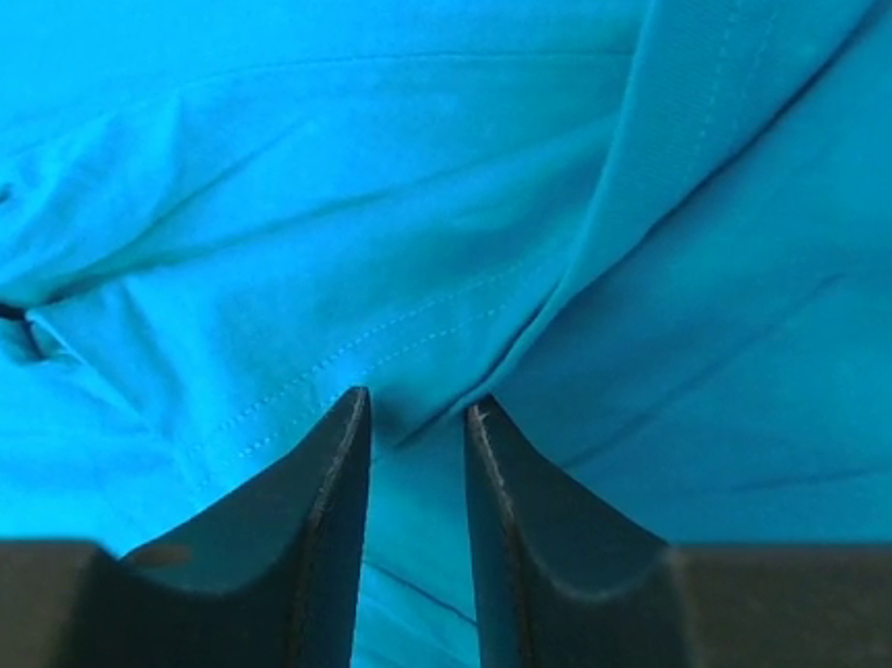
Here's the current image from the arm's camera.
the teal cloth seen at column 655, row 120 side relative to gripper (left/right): Right
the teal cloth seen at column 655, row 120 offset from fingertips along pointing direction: 2.2 cm
